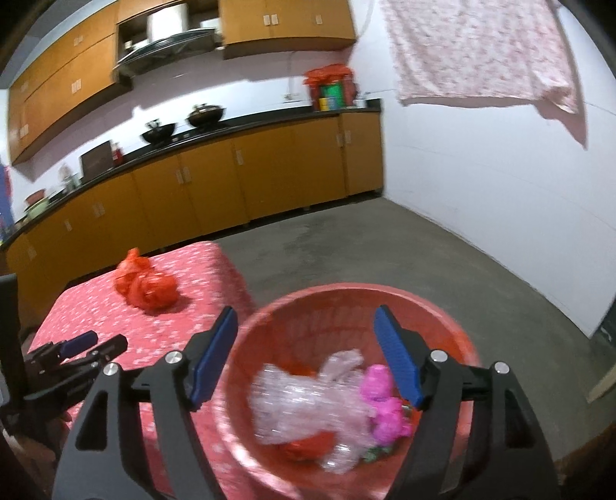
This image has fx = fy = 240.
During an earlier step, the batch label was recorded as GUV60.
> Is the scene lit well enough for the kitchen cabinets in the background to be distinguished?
Yes, the lighting is sufficient for the cabinets to be seen clearly.
> Is it point (292, 152) or point (255, 345) that's farther from the camera? Tell me briefly.
Point (292, 152), by depth.
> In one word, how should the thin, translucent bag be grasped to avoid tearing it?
Gently
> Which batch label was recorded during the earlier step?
Batch label GUV60
> does point (185, 304) exceed 2 feet in distance from the camera
(yes/no)
No.
> From the camera's point of view, is the basket seen at (433, 310) or the floor seen at (385, 246) farther away? Answer in a sentence.
The floor lies farther out.
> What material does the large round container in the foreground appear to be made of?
It appears to be made of plastic.
> Would you say point (210, 274) sits under 2 feet away from the camera? (yes/no)
Yes.
